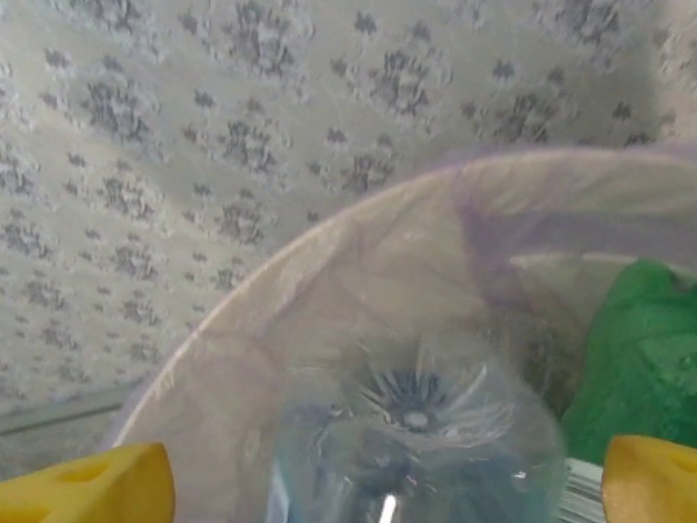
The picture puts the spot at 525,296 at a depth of 251mm.
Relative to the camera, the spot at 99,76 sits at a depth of 369mm.
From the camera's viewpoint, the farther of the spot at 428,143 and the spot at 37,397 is the spot at 37,397.
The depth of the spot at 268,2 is 322mm.
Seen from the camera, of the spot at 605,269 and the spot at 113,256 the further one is the spot at 113,256.
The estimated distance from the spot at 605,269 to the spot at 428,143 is 202mm.
